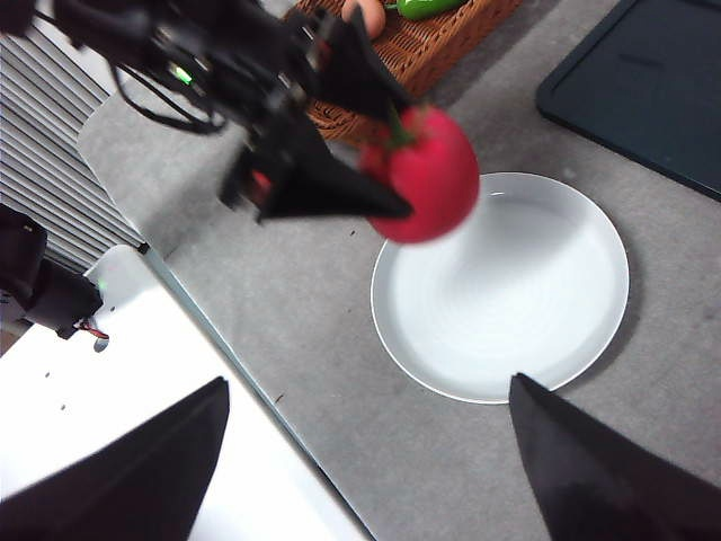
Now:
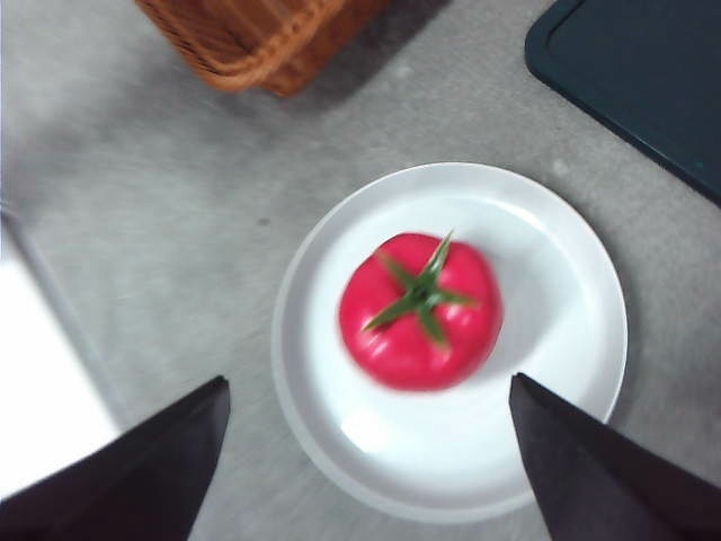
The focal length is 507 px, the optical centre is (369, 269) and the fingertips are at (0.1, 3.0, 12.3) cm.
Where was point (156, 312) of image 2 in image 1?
[276, 303]
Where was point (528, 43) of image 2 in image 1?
[538, 96]
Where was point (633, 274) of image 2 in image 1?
[630, 235]
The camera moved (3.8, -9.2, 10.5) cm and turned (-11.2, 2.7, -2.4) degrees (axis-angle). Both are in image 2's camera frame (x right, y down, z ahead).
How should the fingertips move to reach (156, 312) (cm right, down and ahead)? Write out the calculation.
Match in image 1: (276, 303)
Lens distortion: small
Without the rotation = (276, 303) rotated by (11.2, -2.7, 2.4) degrees = (251, 199)
Shift in y = 199 - 312 = -113 px
Pixels from centre = 199 - 269 = -70 px
Depth = (focal length × move down - pixels from centre × move ahead) / shift = (507 × (-9.2) - (-70) × 10.5) / (-113) = (-4664.4 - (-735)) / (-113) = -3929.4 / (-113) = 34.8 cm
Right of the camera = (x - centre x) × depth / focal length = (156 - 369) × 34.8 / 507 = -14.6 cm
Down from the camera = (y - centre y) × depth / focal length = (312 - 269) × 34.8 / 507 = 3.0 cm
From the fingertips = (right, down, depth) - fingertips = (-14.6, 3.0, 34.8) - (0.1, 3.0, 12.3) = (-14.7, 0.0, 22.5) cm
Between the fingers? no
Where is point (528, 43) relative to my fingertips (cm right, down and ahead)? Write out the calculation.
Match in image 1: (538, 96)
Lens distortion: small
Without the rotation = (538, 96) rotated by (11.2, -2.7, 2.4) degrees = (536, -13)
Shift in y = -13 - 43 = -56 px
Pixels from centre = -13 - 269 = -282 px
Depth = (focal length × move down - pixels from centre × move ahead) / shift = (507 × (-9.2) - (-282) × 10.5) / (-56) = (-4664.4 - (-2961)) / (-56) = -1703.4 / (-56) = 30.4 cm
Right of the camera ≈ 9.5 cm
Down from the camera ≈ -13.4 cm
From the fingertips = (right, down, depth) - fingertips = (9.5, -13.4, 30.4) - (0.1, 3.0, 12.3) = (9.4, -16.4, 18.1) cm
Between the fingers? no
